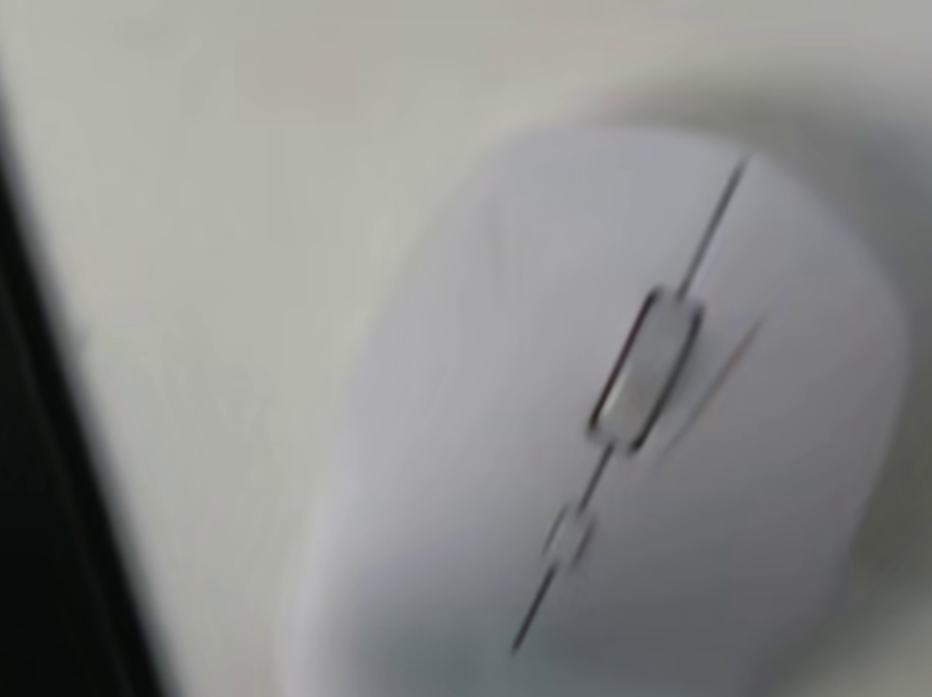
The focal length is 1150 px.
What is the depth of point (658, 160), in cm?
12.4
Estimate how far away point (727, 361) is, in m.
0.12
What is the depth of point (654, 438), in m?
0.12
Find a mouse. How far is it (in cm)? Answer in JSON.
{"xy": [619, 413], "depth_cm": 12.5}
